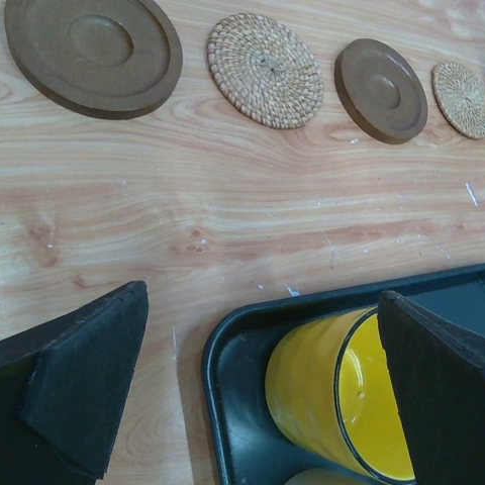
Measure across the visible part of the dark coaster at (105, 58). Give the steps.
True span ≈ 10.7 cm
Edge pixels: (14, 59), (182, 59)
Span in pixels = 182 - 14 = 168 px
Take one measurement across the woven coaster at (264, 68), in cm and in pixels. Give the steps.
True span ≈ 10.5 cm
Edge pixels: (218, 23), (311, 116)
Span in pixels = √((311 - 218)² + (116 - 23)²) = 132 px
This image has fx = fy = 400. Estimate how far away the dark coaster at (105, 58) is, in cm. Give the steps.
Depth = focal length × true span / span in pixels = 400 × 10.7 / 168 = 25.5 cm
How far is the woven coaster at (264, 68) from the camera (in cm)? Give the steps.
Depth = focal length × true span / span in pixels = 400 × 10.5 / 132 = 31.8 cm
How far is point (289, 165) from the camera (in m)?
0.32
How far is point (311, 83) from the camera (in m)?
0.34
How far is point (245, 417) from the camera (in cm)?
24.7
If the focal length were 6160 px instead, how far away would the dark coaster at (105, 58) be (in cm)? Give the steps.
Depth = focal length × true span / span in pixels = 6160 × 10.7 / 168 = 392.3 cm
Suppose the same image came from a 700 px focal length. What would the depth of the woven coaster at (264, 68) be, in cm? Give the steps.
Depth = focal length × true span / span in pixels = 700 × 10.5 / 132 = 55.7 cm
